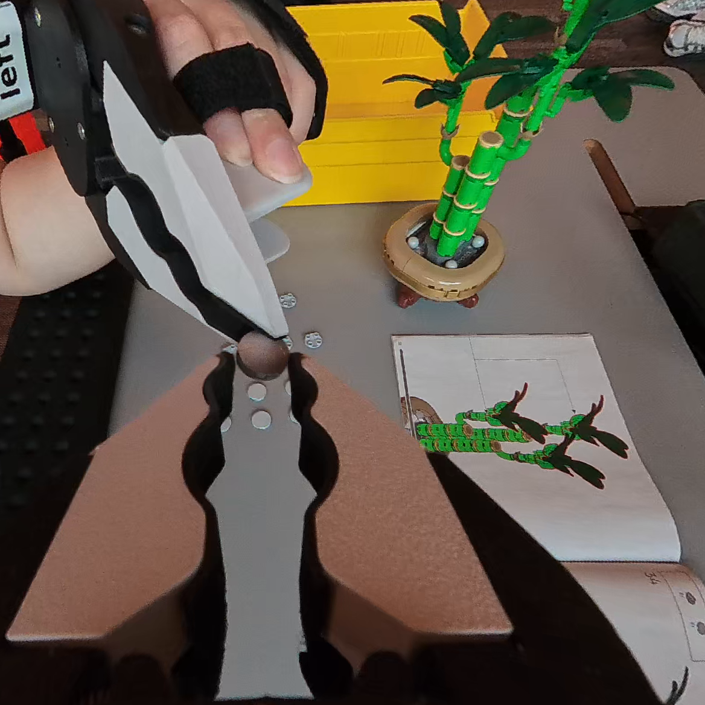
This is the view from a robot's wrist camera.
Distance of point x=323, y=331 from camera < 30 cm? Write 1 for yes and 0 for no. 0
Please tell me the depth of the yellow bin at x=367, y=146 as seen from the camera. 49.0 cm
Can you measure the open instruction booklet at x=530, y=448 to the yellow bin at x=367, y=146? 30.9 cm
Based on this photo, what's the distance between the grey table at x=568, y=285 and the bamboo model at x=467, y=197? 17.6 cm
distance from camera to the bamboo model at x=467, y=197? 39.3 cm
